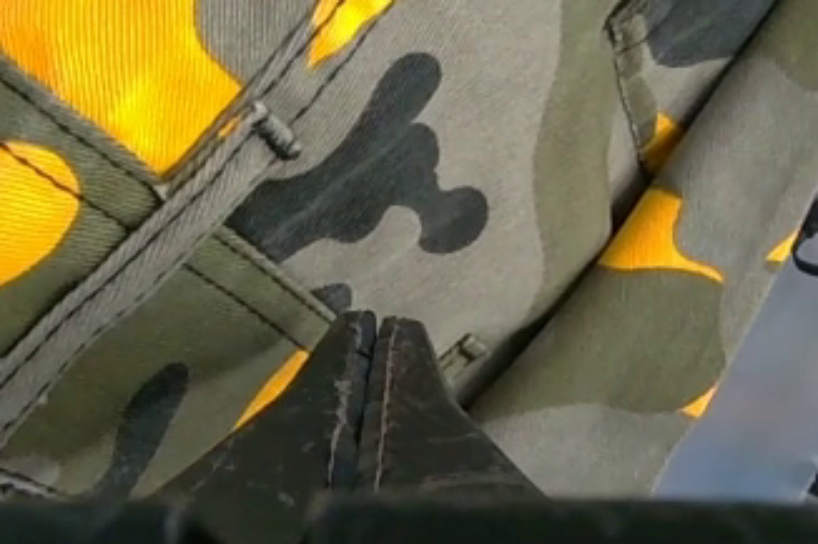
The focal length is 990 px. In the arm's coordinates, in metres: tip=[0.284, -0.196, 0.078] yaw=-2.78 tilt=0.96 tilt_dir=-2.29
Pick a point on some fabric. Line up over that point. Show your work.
Fabric: at (472, 13)
Where the gripper would land: (316, 310)
Gap right in the picture ~ 0.021 m
Gap up in the picture ~ 0.045 m
Picture right, in the arm's axes = (cos(yaw), sin(yaw)) = (cos(-2.78), sin(-2.78)) = (-0.935, -0.354)
Picture up, in the arm's axes = (-sin(yaw), cos(yaw)) = (0.354, -0.935)
Move = gap right * picture right + gap up * picture up = 0.021 * (-0.935, -0.354) + 0.045 * (0.354, -0.935) = (-0.004, -0.050) m
Target = tip + move = (0.284, -0.196) + (-0.004, -0.050) = (0.280, -0.246) m
Distance to move = sqrt((-0.004)**2 + (-0.050)**2) = 0.050 m
Lined up before moving (within 0.02 m)? 0.050 >= 0.02, so no
